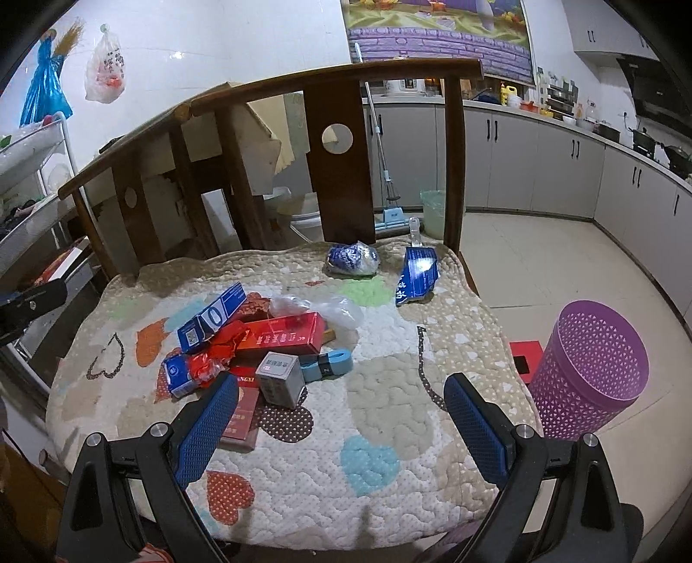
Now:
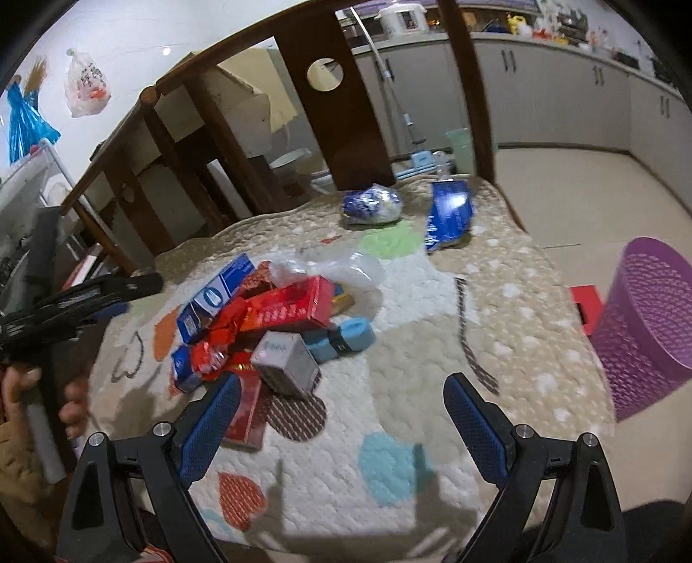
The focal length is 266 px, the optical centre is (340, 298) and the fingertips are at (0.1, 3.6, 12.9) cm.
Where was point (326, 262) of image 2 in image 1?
[318, 302]
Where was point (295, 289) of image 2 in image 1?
[295, 320]
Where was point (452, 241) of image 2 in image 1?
[418, 297]
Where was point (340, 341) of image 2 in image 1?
[326, 365]
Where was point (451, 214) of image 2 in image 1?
[419, 275]
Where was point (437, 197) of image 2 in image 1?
[409, 260]
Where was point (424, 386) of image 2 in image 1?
[391, 404]
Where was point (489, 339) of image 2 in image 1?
[442, 373]
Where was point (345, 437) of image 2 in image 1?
[329, 439]
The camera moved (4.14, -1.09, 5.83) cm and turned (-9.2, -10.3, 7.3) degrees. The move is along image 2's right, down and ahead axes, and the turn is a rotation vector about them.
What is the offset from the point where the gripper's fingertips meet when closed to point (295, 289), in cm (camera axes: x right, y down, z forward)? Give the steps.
Same point in image 1: (295, 320)
Lens distortion: small
Corrected for the turn = (295, 320) rotated by (9.2, 10.3, -7.3) degrees = (344, 280)
Shift in x = 344 - 295 = 49 px
Pixels from centre = 344 - 340 = 4 px
Depth = (focal length * move right - pixels from centre * move ahead) / shift = (266 * 4.14 - 4 * 5.83) / 49 = (1101.24 - 23.32) / 49 = 1077.92 / 49 = 22.0 cm
Right of the camera = (x - centre x) * depth / focal length = (295 - 340) * 22.0 / 266 = -3.7 cm
Down from the camera = (y - centre y) * depth / focal length = (289 - 298) * 22.0 / 266 = -0.7 cm
From the fingertips = (right, down, depth) - fingertips = (-3.7, -0.7, 22.0) - (0.1, 3.6, 12.9) = (-3.8, -4.3, 9.1) cm
Between the fingers? no
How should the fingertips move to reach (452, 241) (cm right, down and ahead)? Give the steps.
Same point in image 1: (418, 297)
Lens distortion: too large to triangulate
Estimated depth ≈ 26.0 cm
Right of the camera ≈ 11.8 cm
Down from the camera ≈ -6.1 cm
From the fingertips = (right, down, depth) - fingertips = (11.8, -6.1, 26.0) - (0.1, 3.6, 12.9) = (11.7, -9.7, 13.1) cm
Between the fingers? no
